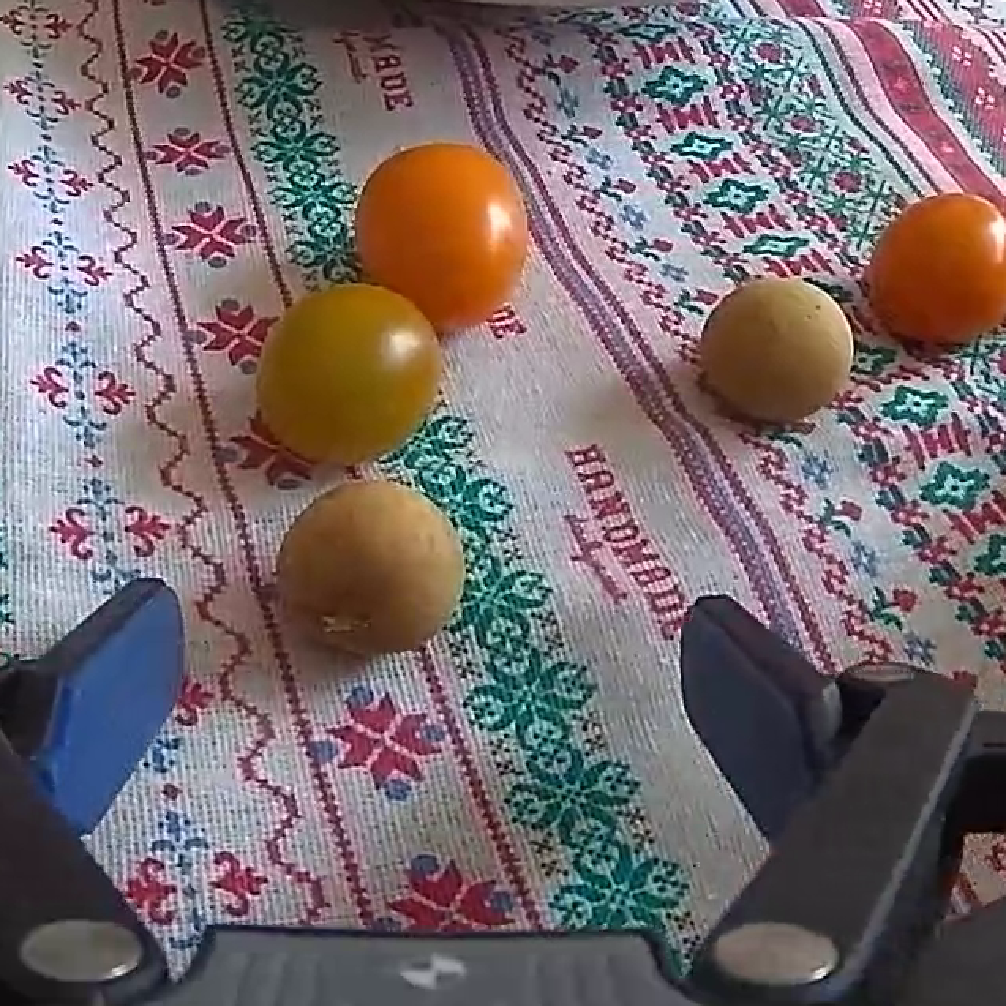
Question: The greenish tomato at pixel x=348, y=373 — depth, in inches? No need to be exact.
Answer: 7 inches.

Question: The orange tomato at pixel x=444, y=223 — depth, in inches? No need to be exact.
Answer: 8 inches.

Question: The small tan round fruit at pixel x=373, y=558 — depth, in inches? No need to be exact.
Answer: 6 inches.

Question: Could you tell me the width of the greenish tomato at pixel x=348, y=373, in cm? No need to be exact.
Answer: 3 centimetres.

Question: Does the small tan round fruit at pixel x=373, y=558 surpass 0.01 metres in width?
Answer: Yes.

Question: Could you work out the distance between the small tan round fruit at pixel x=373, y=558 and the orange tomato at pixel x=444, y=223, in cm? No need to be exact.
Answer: 7 centimetres.

